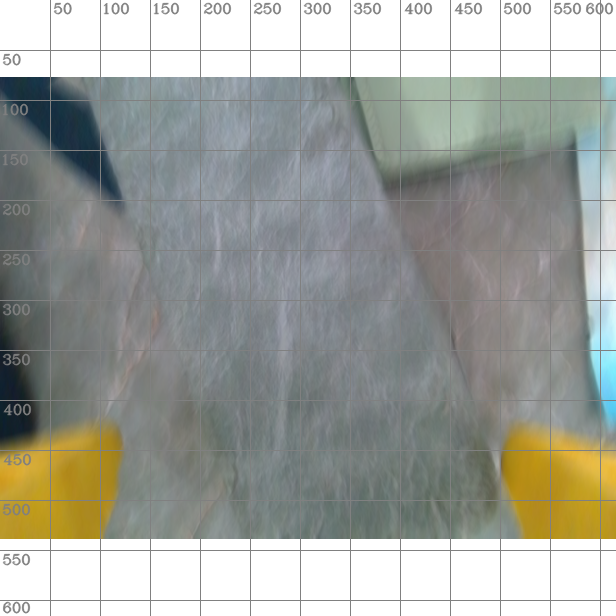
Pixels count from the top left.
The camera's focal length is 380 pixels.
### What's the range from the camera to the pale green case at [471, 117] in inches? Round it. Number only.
5

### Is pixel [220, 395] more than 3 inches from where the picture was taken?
Yep

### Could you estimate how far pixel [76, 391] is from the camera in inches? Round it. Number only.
5

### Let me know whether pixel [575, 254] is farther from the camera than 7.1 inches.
Nope

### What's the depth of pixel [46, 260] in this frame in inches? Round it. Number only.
5

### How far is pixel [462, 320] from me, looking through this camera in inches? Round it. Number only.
5

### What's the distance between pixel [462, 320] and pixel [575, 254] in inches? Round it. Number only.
2

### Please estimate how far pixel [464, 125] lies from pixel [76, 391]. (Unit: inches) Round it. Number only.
6

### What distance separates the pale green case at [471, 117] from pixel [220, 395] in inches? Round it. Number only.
4

